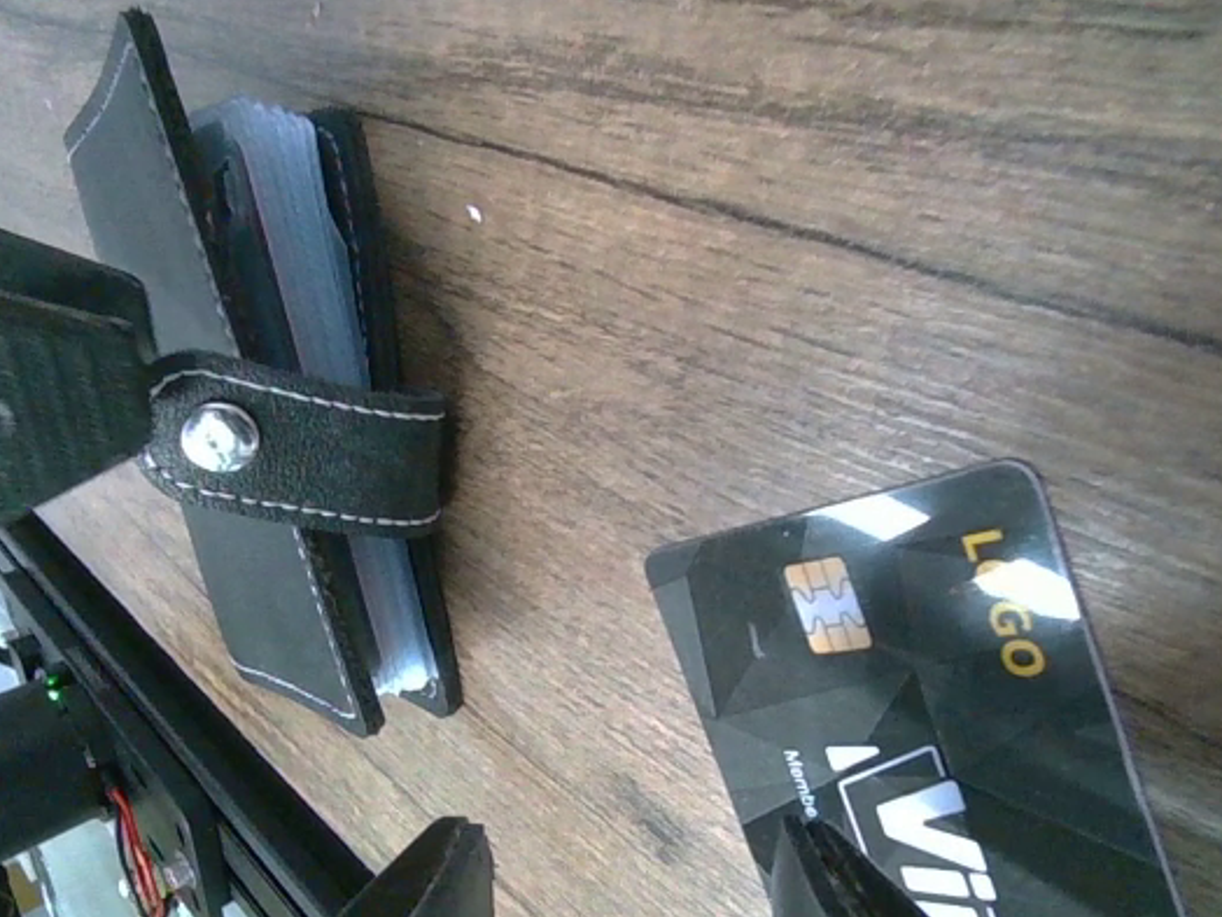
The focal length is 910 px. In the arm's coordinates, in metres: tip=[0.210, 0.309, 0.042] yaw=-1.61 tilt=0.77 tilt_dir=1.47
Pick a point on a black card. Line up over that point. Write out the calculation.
Black card: at (889, 659)
Where the gripper would land: (794, 752)
Error right in the image ≈ 0.011 m
Error up in the image ≈ 0.017 m
Image right, in the arm's axes = (cos(yaw), sin(yaw)) = (cos(-1.61), sin(-1.61)) = (-0.039, -0.999)
Image up, in the arm's axes = (-sin(yaw), cos(yaw)) = (0.999, -0.039)
Move = error right × image right + error up × image up = 0.011 × (-0.039, -0.999) + 0.017 × (0.999, -0.039) = (0.017, -0.012) m
Target = tip + move = (0.210, 0.309) + (0.017, -0.012) = (0.227, 0.297) m
Distance to move = √(0.017² + (-0.012)²) = 0.021 m
Lined up to begin with (within 0.02 m)? 0.021 ≥ 0.02, so no
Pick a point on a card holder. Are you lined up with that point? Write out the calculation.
Card holder: at (278, 526)
Where the gripper would land: (794, 752)
Error right in the image ≈ -0.075 m
Error up in the image ≈ 0.018 m
Image right, in the arm's axes = (cos(yaw), sin(yaw)) = (cos(-1.61), sin(-1.61)) = (-0.039, -0.999)
Image up, in the arm's axes = (-sin(yaw), cos(yaw)) = (0.999, -0.039)
Move = error right × image right + error up × image up = -0.075 × (-0.039, -0.999) + 0.018 × (0.999, -0.039) = (0.021, 0.074) m
Target = tip + move = (0.210, 0.309) + (0.021, 0.074) = (0.231, 0.383) m
Distance to move = √(0.021² + 0.074²) = 0.077 m
Lined up (within 0.02 m)? 0.077 ≥ 0.02, so no
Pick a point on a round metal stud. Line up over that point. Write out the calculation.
Round metal stud: at (220, 437)
Where the gripper would land: (794, 752)
Error right in the image ≈ -0.066 m
Error up in the image ≈ 0.035 m
Image right, in the arm's axes = (cos(yaw), sin(yaw)) = (cos(-1.61), sin(-1.61)) = (-0.039, -0.999)
Image up, in the arm's axes = (-sin(yaw), cos(yaw)) = (0.999, -0.039)
Move = error right × image right + error up × image up = -0.066 × (-0.039, -0.999) + 0.035 × (0.999, -0.039) = (0.038, 0.065) m
Target = tip + move = (0.210, 0.309) + (0.038, 0.065) = (0.248, 0.374) m
Distance to move = √(0.038² + 0.065²) = 0.075 m
Lined up to begin with (within 0.02 m)? 0.075 ≥ 0.02, so no
